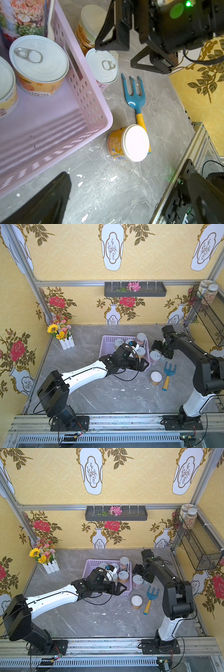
The sideways and vertical offset from the gripper's axis to the orange-label tin near [38, 64] is 134 mm left and 59 mm up.
The white lid near [131, 143] lies roughly 141 mm from the fingertips.
Moving straight along its axis, the tool tip reaches the level of the orange-label tin near [38, 64] after 134 mm.
